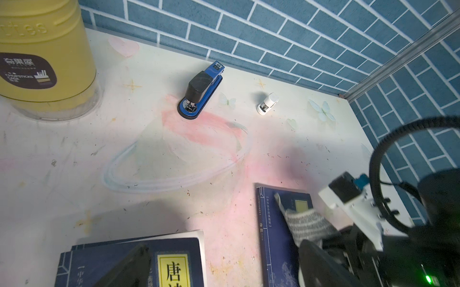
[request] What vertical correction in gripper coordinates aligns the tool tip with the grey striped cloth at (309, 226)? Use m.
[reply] Down by 0.126 m
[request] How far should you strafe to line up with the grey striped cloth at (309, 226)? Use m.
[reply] Right by 0.135 m
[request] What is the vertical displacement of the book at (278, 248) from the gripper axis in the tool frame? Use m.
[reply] Down by 0.161 m
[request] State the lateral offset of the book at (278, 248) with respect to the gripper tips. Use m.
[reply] Right by 0.088 m
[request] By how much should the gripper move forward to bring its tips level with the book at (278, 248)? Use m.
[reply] 0.107 m
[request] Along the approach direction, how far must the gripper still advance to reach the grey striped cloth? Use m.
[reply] 0.117 m
